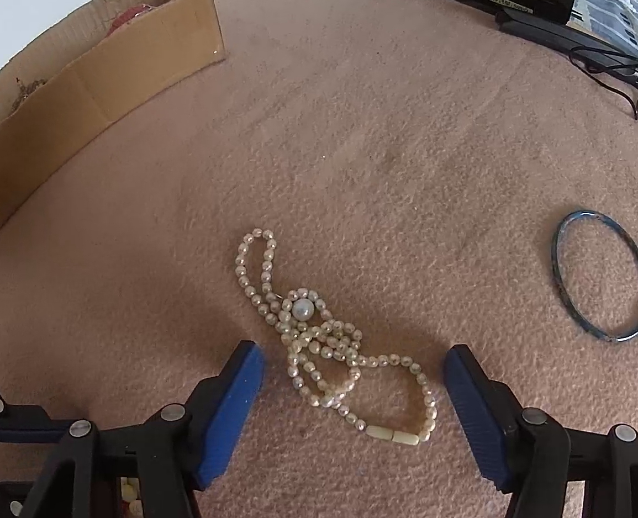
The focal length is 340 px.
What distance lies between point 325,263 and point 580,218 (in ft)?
0.44

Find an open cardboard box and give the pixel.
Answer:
(71, 105)

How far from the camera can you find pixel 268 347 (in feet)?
0.40

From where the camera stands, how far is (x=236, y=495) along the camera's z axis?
99 millimetres

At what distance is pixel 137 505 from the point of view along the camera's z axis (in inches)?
3.75

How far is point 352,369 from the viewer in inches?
4.58

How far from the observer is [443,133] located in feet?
0.54

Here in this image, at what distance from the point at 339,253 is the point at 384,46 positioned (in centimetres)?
17.1

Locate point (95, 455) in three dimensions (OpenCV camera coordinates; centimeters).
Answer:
(-5.4, 4.6, 5.7)

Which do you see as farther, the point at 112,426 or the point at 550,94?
the point at 550,94

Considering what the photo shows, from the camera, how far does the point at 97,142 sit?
7.31 inches

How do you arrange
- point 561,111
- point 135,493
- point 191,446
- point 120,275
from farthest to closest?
point 561,111, point 120,275, point 135,493, point 191,446

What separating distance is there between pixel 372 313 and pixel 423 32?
0.752 feet

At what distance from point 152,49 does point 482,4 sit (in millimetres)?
306

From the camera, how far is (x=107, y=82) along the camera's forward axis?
163mm

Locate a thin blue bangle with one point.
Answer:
(600, 275)

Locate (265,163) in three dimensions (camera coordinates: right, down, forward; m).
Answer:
(-0.027, -0.046, 0.161)

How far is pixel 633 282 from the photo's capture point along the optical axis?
0.12 metres
